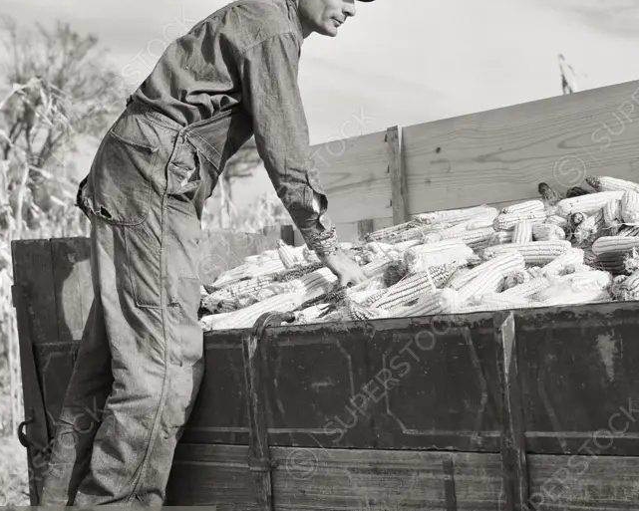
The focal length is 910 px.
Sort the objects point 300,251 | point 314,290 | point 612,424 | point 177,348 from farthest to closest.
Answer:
point 300,251 > point 314,290 > point 177,348 > point 612,424

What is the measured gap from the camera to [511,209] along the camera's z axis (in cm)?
387

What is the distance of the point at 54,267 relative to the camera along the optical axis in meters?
3.67

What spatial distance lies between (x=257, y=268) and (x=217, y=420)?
1232mm

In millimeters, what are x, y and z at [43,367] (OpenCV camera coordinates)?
(-1062, 432, 3565)

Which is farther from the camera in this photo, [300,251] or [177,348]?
[300,251]

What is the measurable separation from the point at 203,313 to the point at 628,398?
2218 millimetres

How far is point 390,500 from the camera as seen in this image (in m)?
2.35

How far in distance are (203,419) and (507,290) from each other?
108cm

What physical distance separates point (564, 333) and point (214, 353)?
128 cm

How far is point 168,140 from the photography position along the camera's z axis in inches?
124

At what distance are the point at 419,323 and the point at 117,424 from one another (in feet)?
3.82

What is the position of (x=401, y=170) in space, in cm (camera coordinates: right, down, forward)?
(46, -47, 510)

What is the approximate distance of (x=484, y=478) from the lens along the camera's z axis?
7.04 ft

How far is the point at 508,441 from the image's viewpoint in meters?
2.07

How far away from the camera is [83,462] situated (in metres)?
3.19

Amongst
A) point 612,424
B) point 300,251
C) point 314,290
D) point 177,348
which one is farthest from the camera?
point 300,251

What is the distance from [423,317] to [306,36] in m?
1.47

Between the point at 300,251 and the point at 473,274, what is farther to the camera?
the point at 300,251

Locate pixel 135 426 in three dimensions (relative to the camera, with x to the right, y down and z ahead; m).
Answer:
(-0.58, 0.54, 2.89)

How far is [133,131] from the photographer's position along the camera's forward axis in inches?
124

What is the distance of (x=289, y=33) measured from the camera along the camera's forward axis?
10.3 ft

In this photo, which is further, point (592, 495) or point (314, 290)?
point (314, 290)
